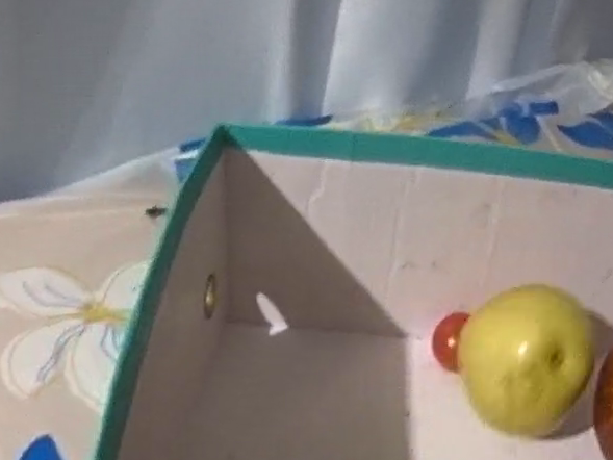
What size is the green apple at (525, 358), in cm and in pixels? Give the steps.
Real span ≈ 6.1 cm
Edges: (525, 286), (525, 435)
Apparent span = 435 - 286 = 149 px
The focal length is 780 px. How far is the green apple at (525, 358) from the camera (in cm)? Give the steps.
Distance from the camera = focal length × real span / apparent span = 780 × 6.1 / 149 = 31.9 cm
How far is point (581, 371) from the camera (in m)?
0.299
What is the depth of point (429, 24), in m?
0.494
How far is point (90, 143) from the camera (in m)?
0.471
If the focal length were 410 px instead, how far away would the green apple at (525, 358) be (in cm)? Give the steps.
Distance from the camera = focal length × real span / apparent span = 410 × 6.1 / 149 = 16.8 cm
